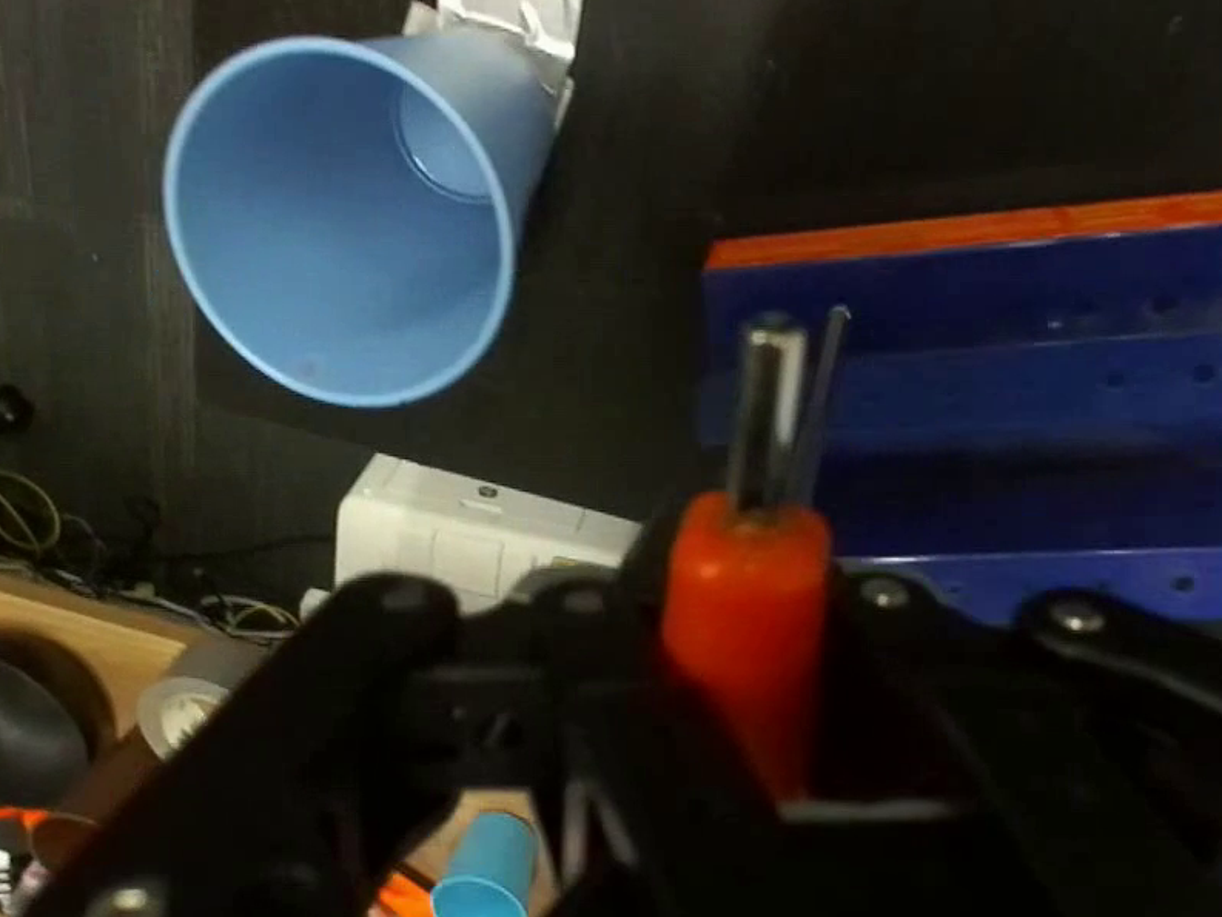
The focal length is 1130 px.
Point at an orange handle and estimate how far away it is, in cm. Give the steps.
Location: (751, 563)
Edges: (663, 638), (820, 651)
Span in the image = √((820 - 663)² + (651 - 638)²) = 158 px
Actual span ≈ 1.8 cm
Distance from the camera = focal length · actual span / span in the image = 1130 · 1.8 / 158 = 12.9 cm
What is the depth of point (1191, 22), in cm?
31.6
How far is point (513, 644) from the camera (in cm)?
11.7
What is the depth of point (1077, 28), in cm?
32.3
